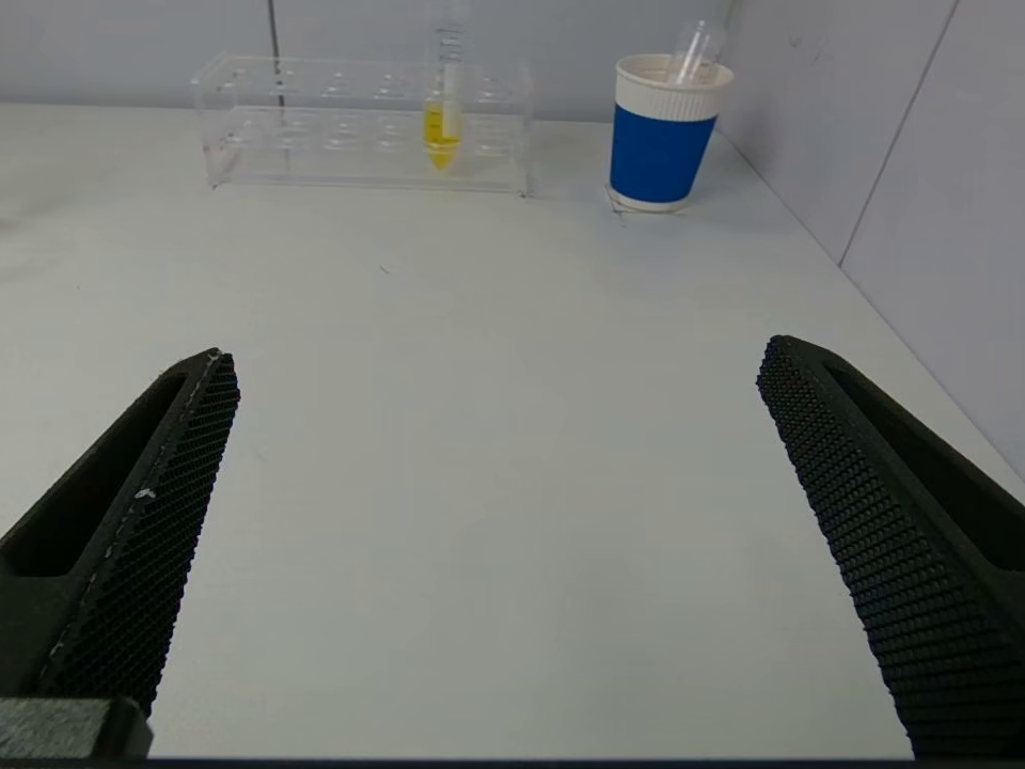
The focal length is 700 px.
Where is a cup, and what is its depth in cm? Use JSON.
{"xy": [665, 110], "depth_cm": 44.9}
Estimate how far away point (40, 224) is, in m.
0.458
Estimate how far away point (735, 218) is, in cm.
49.9
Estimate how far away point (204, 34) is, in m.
0.622
